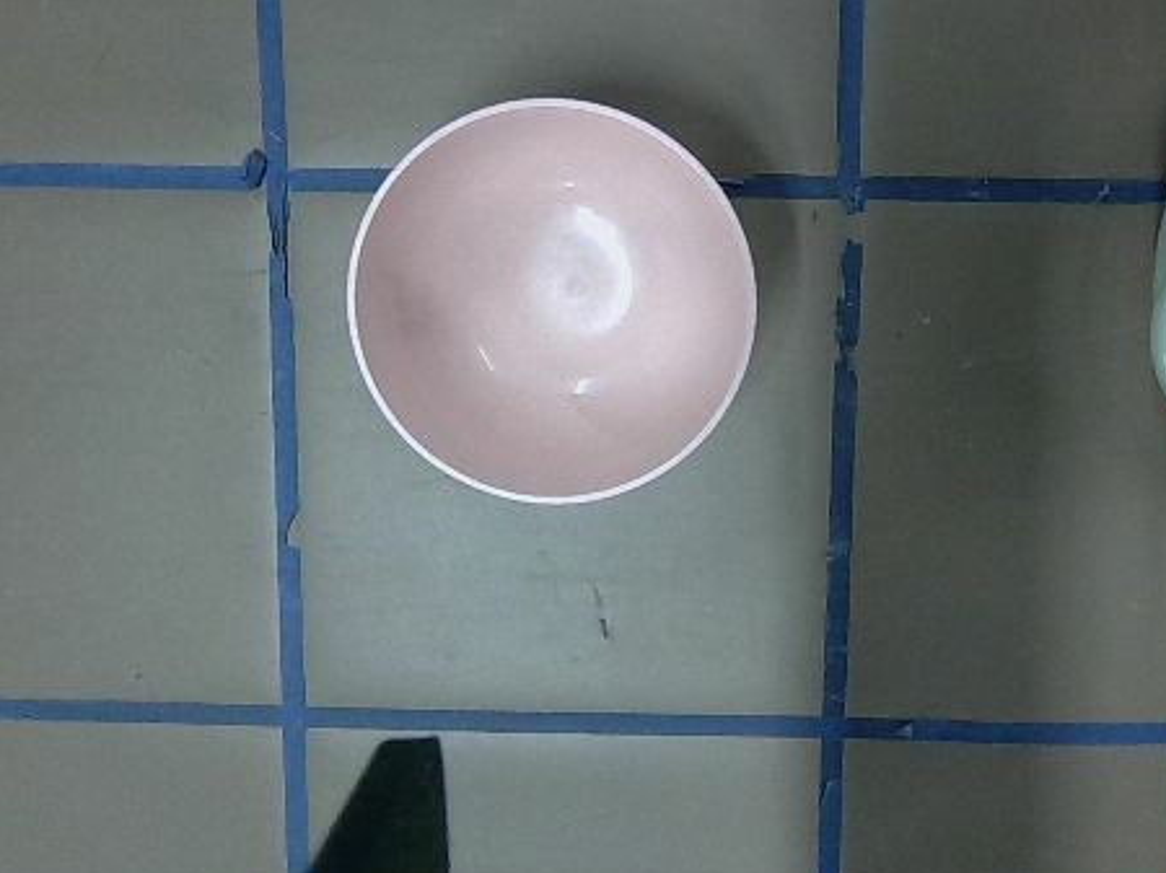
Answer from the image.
- Quick one: is the pink bowl under 0.08 m wide? Return a boolean.
= false
- I want to know how far the pink bowl is from the camera. Use metres. Number only.
= 0.498
